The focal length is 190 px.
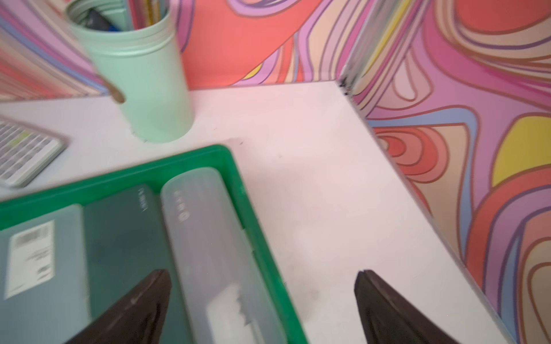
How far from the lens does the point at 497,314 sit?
27.6 cm

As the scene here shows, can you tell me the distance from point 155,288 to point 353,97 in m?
0.547

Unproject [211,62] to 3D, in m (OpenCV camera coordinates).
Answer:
(-0.119, -0.213, 0.403)

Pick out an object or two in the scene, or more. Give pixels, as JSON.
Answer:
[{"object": "clear frosted pencil case", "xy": [214, 238]}]

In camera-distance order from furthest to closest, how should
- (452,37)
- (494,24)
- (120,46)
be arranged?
1. (452,37)
2. (494,24)
3. (120,46)

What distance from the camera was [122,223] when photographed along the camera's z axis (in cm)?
21.9

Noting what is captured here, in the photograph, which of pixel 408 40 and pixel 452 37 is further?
pixel 408 40

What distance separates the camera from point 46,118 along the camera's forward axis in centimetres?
31.9

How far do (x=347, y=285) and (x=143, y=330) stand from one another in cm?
24.8

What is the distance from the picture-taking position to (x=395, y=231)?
0.306m

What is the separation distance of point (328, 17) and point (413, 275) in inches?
18.02

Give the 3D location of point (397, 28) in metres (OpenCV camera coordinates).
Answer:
(0.248, -0.259, 0.372)

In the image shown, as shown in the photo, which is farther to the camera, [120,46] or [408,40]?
[408,40]

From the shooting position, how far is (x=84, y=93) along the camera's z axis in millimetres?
362

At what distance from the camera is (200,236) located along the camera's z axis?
0.223m

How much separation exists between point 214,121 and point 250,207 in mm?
204

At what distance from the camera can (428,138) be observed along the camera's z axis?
0.344 m

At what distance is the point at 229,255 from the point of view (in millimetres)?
215
